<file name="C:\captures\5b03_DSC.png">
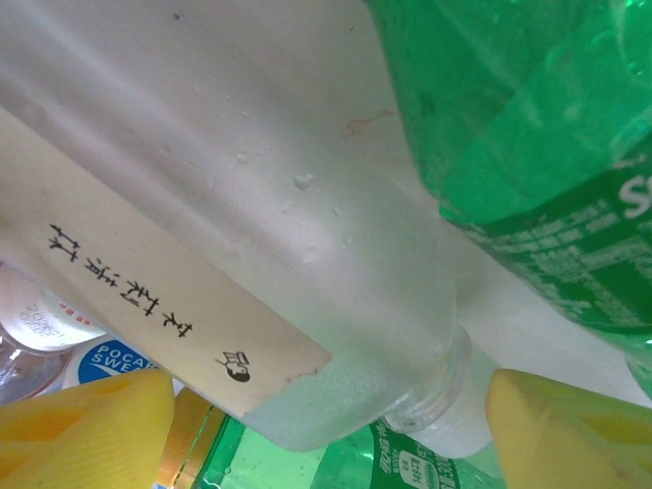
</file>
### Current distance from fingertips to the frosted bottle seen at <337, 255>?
4.0 centimetres.

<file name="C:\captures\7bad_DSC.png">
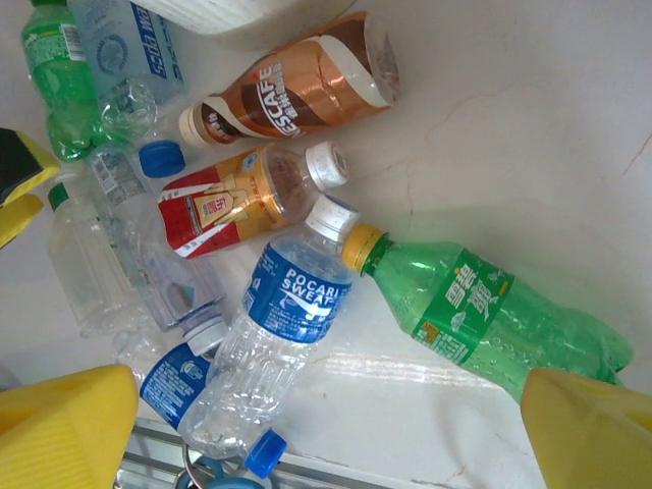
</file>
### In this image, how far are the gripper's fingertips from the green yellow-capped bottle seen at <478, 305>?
13.7 centimetres.

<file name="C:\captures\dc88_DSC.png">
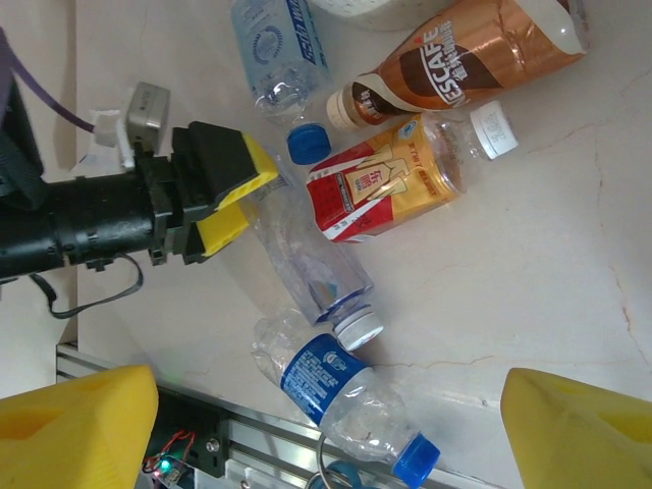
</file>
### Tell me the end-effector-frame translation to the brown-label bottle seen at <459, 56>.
Right by 7.1 centimetres; up by 6.6 centimetres; forward by 17.2 centimetres.

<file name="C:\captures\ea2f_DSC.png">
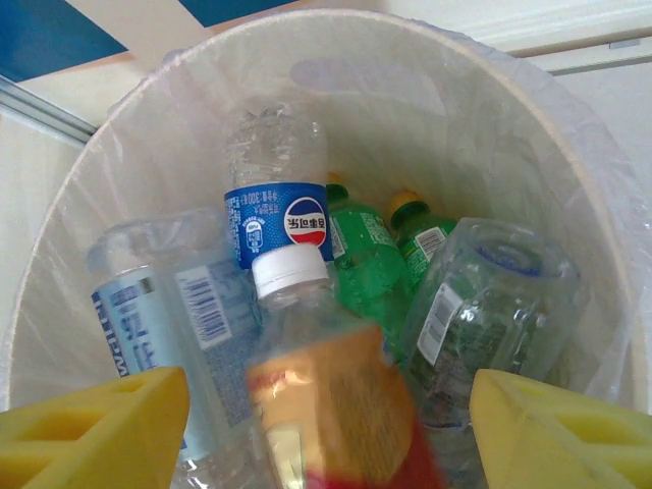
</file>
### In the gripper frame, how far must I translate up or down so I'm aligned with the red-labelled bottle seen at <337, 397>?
Down by 3.3 centimetres.

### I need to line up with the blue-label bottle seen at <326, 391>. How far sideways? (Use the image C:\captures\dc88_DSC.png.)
Left by 0.1 centimetres.

